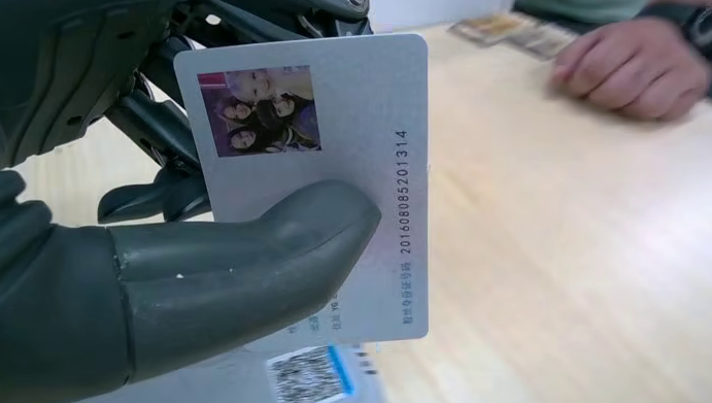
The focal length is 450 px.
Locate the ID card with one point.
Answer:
(331, 164)

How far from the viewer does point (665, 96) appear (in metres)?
0.376

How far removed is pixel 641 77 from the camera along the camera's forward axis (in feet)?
1.240

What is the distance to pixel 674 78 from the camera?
377 mm

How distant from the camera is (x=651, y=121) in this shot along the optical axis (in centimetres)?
39.1
